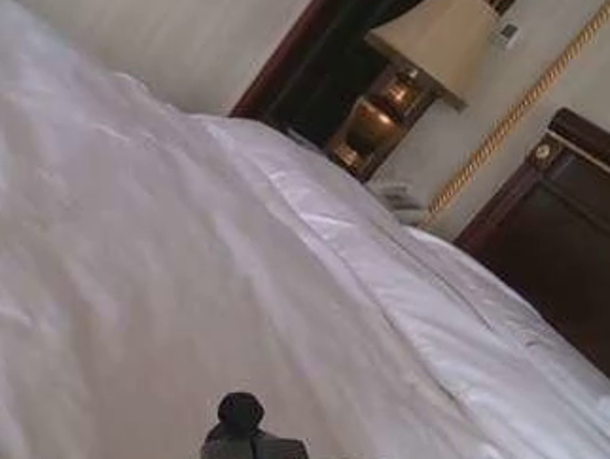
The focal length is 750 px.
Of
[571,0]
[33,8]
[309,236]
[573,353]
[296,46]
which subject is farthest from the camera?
[296,46]

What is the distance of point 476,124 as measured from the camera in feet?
8.971

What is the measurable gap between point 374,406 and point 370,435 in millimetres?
68

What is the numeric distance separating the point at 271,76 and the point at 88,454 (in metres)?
3.472

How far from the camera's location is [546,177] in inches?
94.97

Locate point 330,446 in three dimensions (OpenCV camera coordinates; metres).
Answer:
(0.023, 0.204, 0.698)

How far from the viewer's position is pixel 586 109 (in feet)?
8.088

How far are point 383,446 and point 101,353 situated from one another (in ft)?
1.201

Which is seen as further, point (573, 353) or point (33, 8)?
point (33, 8)

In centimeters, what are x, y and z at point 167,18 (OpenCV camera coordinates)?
(-64.6, -98.3, 351.3)

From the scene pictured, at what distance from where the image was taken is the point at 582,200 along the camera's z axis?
230.6 cm

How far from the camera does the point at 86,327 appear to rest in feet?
1.799

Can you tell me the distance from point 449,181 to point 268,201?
1.420 metres

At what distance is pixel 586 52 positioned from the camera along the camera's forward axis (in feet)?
8.375

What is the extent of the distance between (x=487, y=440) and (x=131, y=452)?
0.671m

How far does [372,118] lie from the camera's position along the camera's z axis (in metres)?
2.717

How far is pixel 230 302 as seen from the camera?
2.645 feet

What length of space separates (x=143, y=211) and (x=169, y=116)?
26.67 inches

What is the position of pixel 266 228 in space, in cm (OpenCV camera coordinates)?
(-6.0, 0.0, 112.0)

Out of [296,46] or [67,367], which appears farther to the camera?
[296,46]

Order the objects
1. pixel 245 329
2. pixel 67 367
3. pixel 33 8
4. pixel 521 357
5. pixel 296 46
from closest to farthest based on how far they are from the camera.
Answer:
pixel 67 367 < pixel 245 329 < pixel 521 357 < pixel 33 8 < pixel 296 46

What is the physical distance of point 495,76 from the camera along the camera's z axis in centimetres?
276.6

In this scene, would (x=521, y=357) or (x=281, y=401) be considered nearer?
(x=281, y=401)
